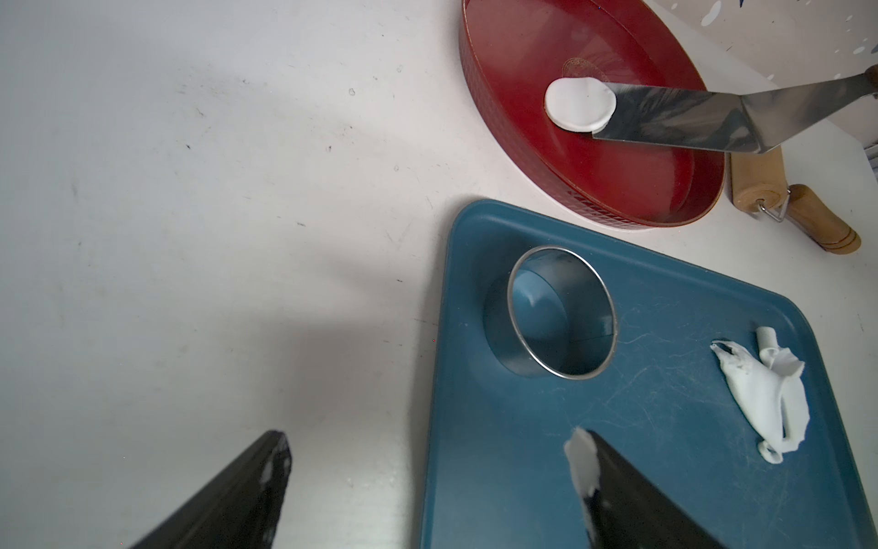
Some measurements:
(1) Ignoring left-right and up-down, how far ahead of the fingers along the tool axis is the wooden rolling pin?
A: 25.5 cm
B: 43.6 cm
Solution: A
(2) The red plate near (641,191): left or right of the hand?
A: right
B: left
Solution: A
(3) Is the round white dumpling wrapper on the gripper's right or left side?
A: left
B: right
Solution: B
(4) The gripper tips — how far from the metal spatula?
A: 32.9 cm
B: 17.3 cm
Solution: A
(5) I'm the arm. In my wrist camera, how far is the red plate above or below where I'm pointing?
Solution: Up by 1.8 cm
(6) To point the jaws dead-on at the blue tray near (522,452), how much should they move horizontally and vertically in the gripper's frame?
A: right by 5.0 cm, up by 7.9 cm
B: left by 5.0 cm, down by 7.9 cm
C: right by 5.0 cm, down by 7.9 cm
D: left by 5.0 cm, up by 7.9 cm
Solution: C
(7) left/right distance from the fingertips to the wooden rolling pin
A: right by 33.6 cm
B: left by 33.6 cm
Solution: A
(8) How much more must the gripper move forward for its fingers to be level with the round white dumpling wrapper?
A: 16.1 cm
B: 6.4 cm
C: 25.5 cm
D: 10.1 cm
Solution: C
